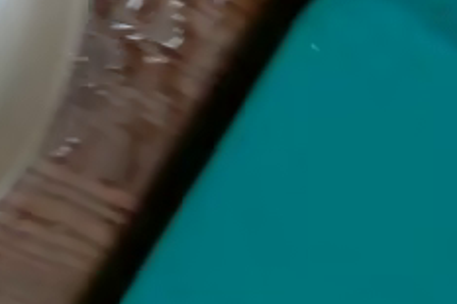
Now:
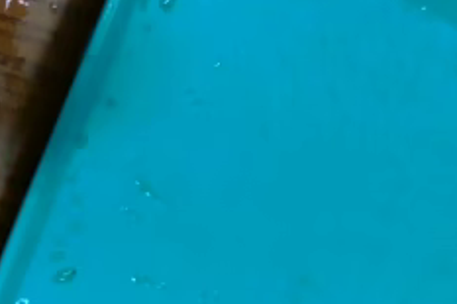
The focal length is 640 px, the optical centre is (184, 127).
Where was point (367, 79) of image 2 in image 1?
[452, 147]
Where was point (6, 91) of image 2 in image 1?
[164, 119]
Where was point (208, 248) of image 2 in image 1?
[296, 281]
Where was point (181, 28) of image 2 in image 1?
[315, 83]
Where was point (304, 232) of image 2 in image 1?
[376, 277]
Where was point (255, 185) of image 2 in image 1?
[345, 230]
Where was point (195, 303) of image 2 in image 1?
out of view
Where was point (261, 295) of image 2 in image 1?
out of view
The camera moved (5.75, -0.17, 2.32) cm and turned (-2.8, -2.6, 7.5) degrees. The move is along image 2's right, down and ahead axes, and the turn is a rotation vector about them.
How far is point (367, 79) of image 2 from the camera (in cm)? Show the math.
In image 1: (452, 147)
Lens distortion: small
Without the rotation = (452, 147) rotated by (2.8, 2.6, -7.5) degrees = (485, 78)
Disparity in x = 485 − 367 = 118 px
Pixels from centre = 485 − 184 = 301 px
Depth = (focal length × move right − pixels from centre × move ahead) ÷ disparity = (640 × 5.75 − 301 × 2.32) ÷ 118 = (3680 − 698.32) ÷ 118 = 2981.68 ÷ 118 = 25.3 cm
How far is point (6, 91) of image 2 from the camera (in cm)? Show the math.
In image 1: (164, 119)
Lens distortion: small
Without the rotation = (164, 119) rotated by (2.8, 2.6, -7.5) degrees = (190, 89)
Disparity in x = 190 − 6 = 184 px
Pixels from centre = 190 − 184 = 6 px
Depth = (focal length × move right − pixels from centre × move ahead) ÷ disparity = (640 × 5.75 − 6 × 2.32) ÷ 184 = (3680 − 13.92) ÷ 184 = 3666.08 ÷ 184 = 19.9 cm
